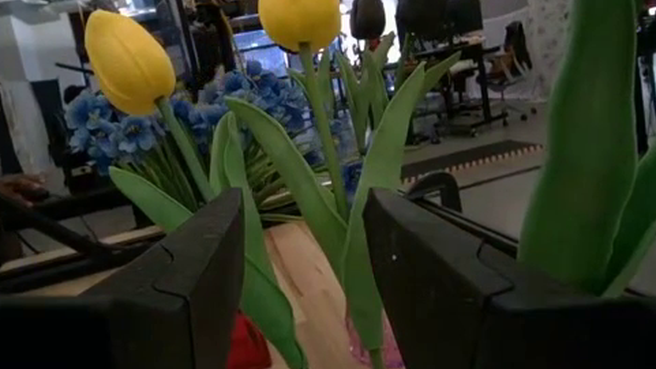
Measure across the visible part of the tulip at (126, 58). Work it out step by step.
True span: about 3.2 cm
Edge pixels: (99, 86), (149, 36)
Span in pixels = sqrt((149 - 99)^2 + (86 - 36)^2) = 71 px
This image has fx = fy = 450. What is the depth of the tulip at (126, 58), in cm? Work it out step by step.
Distance = focal length * true span / span in pixels = 450 * 3.2 / 71 = 20.3 cm
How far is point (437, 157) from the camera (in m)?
3.908
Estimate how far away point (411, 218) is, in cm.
8.5
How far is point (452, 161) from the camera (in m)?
3.685
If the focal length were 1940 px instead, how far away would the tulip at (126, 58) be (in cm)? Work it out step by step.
Distance = focal length * true span / span in pixels = 1940 * 3.2 / 71 = 87.4 cm
